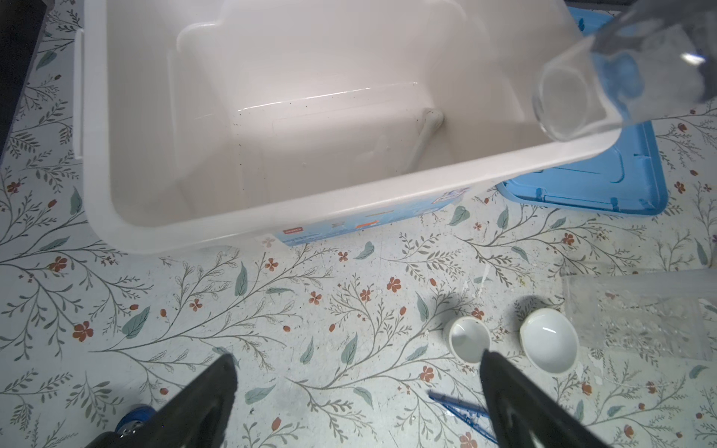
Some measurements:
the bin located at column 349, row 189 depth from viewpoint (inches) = 5.5
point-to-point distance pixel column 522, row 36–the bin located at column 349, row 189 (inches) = 8.4
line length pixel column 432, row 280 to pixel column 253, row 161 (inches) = 10.3
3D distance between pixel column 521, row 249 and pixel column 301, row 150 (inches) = 12.1
